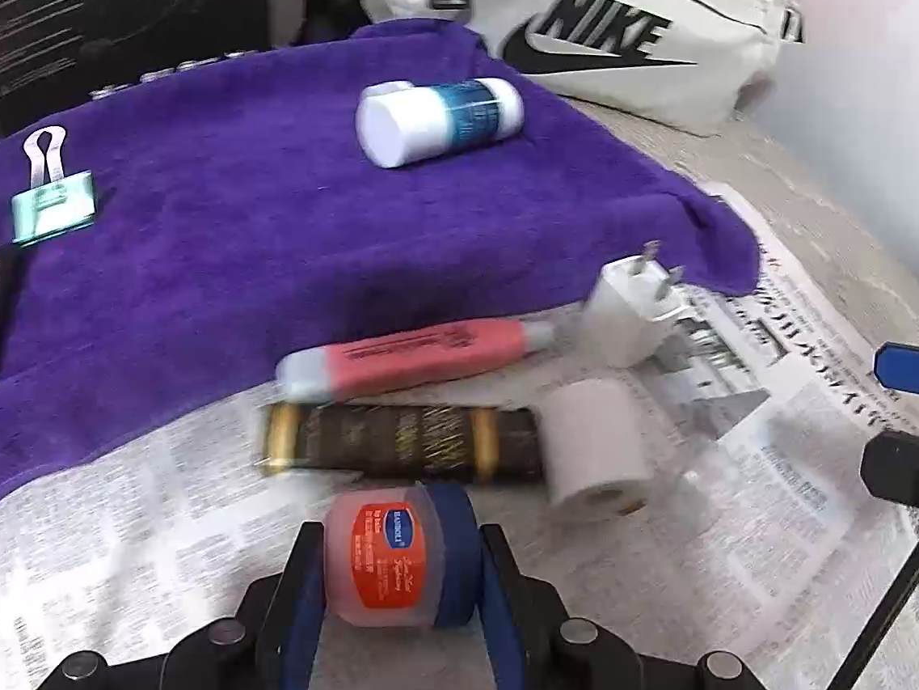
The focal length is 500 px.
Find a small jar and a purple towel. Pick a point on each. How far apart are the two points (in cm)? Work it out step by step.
Small jar: pixel (401, 552), depth ≈ 10.5 cm
Purple towel: pixel (248, 238), depth ≈ 18.2 cm
Offset in the image plane ≈ 11.6 cm
Depth offset = 18.2 − 10.5 = 7.7 cm
Straight-line distance = √(offset in the image plane² + depth offset²) = √(11.6² + 7.7²) = 13.9 cm
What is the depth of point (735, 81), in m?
0.251
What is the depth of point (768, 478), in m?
0.145
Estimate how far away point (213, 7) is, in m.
0.234
